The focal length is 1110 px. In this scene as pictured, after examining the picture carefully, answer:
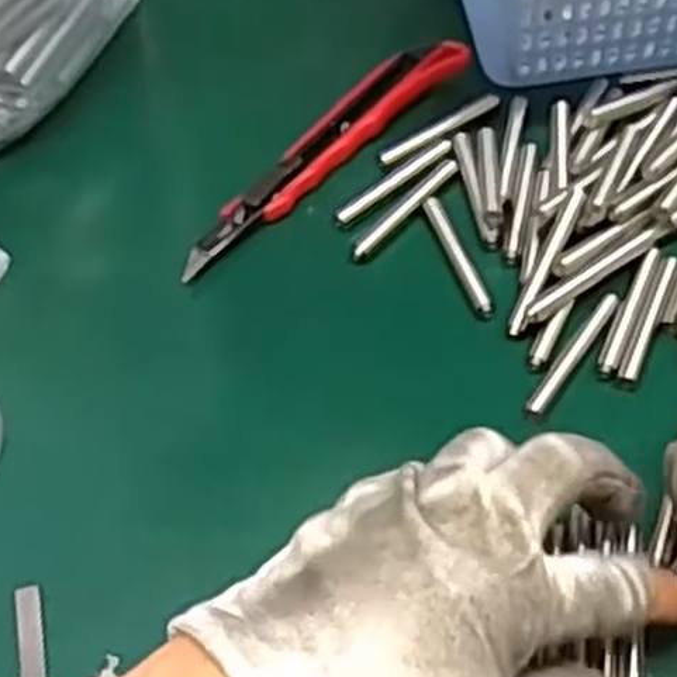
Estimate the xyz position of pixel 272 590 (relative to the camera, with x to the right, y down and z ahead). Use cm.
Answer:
(-1.6, 6.3, 27.6)

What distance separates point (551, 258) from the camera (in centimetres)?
39.3

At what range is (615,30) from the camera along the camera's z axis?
46.0 centimetres

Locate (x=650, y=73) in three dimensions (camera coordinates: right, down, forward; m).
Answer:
(0.131, -0.110, 0.462)

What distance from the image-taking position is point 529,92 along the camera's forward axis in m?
0.463

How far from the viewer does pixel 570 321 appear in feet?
1.277

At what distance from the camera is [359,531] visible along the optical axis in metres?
0.293

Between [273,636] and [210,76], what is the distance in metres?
0.673

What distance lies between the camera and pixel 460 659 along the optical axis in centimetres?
25.2

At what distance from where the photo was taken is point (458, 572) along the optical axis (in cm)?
26.4

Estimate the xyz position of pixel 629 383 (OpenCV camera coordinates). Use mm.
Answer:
(100, 15, 371)

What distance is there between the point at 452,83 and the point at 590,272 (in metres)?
0.123

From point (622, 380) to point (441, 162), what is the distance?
0.410 ft

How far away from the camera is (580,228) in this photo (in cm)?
40.4

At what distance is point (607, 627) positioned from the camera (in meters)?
0.274

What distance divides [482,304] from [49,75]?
0.675 ft
